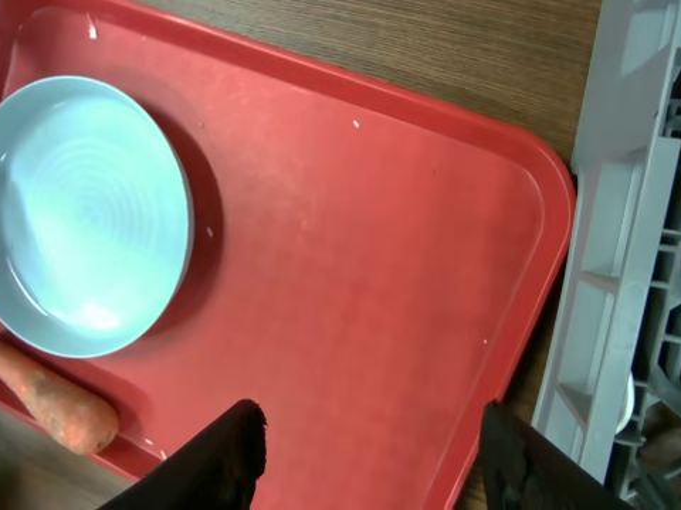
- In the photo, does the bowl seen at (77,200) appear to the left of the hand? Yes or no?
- yes
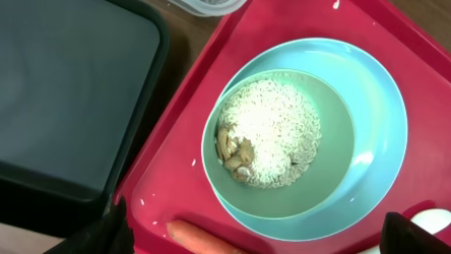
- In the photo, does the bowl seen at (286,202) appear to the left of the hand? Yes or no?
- no
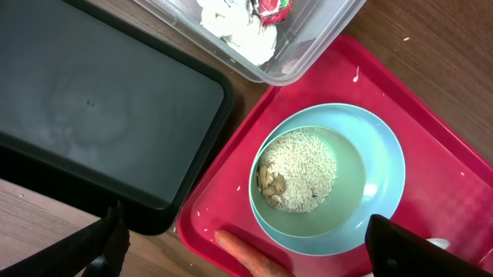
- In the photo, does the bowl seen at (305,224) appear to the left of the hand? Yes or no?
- no
